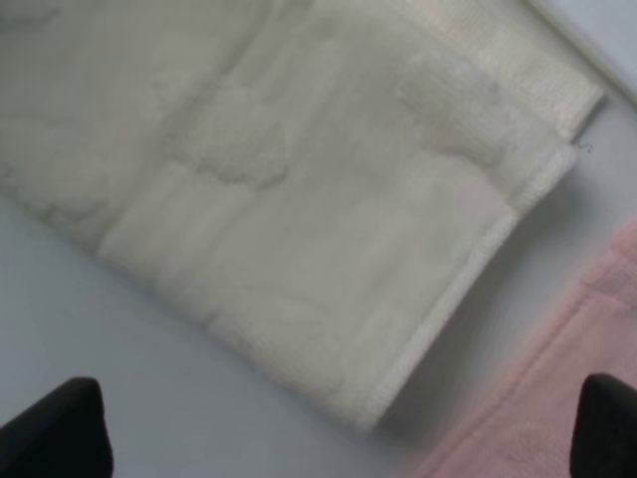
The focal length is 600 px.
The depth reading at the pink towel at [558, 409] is 20.4 centimeters.
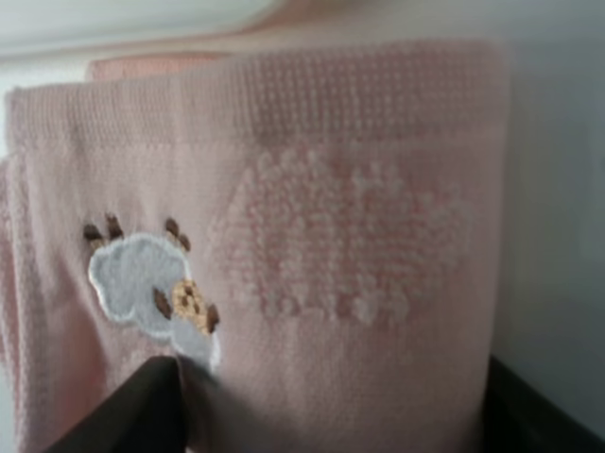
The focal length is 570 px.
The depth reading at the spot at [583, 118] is 10.4 centimeters.
